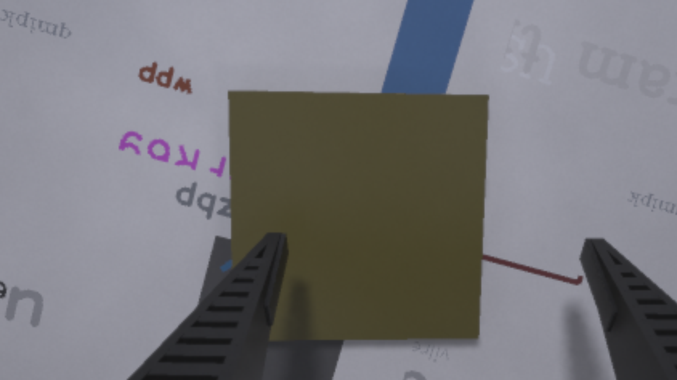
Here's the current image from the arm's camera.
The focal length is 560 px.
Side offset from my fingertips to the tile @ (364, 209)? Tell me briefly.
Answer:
About 1.7 cm to the left.
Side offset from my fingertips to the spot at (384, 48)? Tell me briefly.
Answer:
About 1.2 cm to the left.
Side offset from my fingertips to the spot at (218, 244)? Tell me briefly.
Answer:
About 5.5 cm to the left.
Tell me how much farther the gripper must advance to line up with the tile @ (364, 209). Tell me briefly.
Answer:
Approximately 1.7 cm.
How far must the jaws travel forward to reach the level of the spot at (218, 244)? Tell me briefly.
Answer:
Still 1.4 cm.
